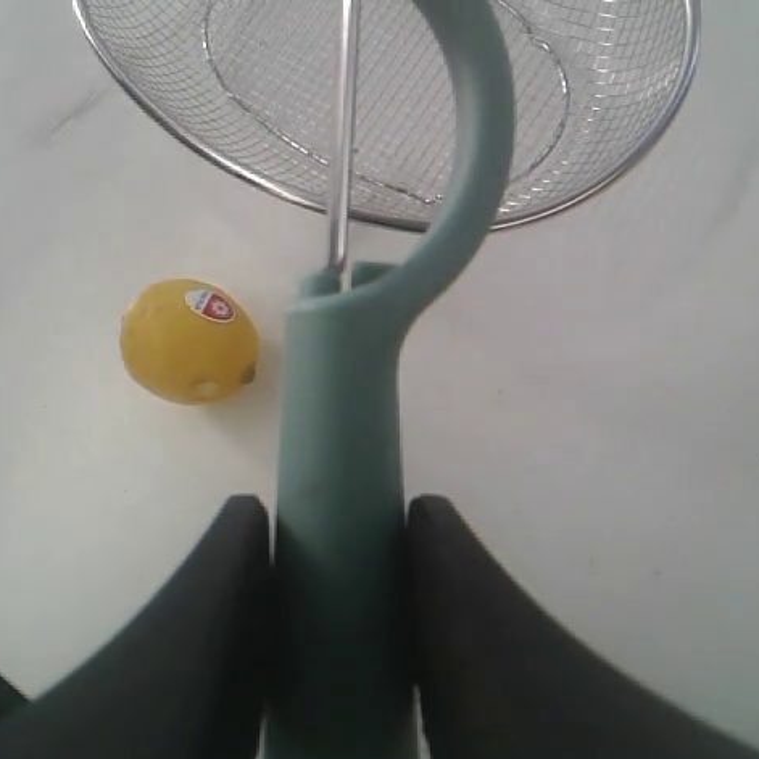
Q: If the peeler were nudged slightly leftward in the image, would it get farther sideways from the lemon?
(1) no
(2) yes
A: 1
Q: Trimming the image from the top edge downward, which of the lemon or the peeler stays visible longer?
(1) the peeler
(2) the lemon
A: 1
Q: To move the view from the peeler over to the lemon, should the frame pan left or right?
(1) left
(2) right
A: 1
Q: Would it be accurate to say the lemon is farther from the camera than the peeler?
(1) yes
(2) no
A: 1
Q: In a depth visualization where nearer surfaces are drawn brighter, which would appear brighter, the lemon or the peeler?
(1) the peeler
(2) the lemon
A: 1
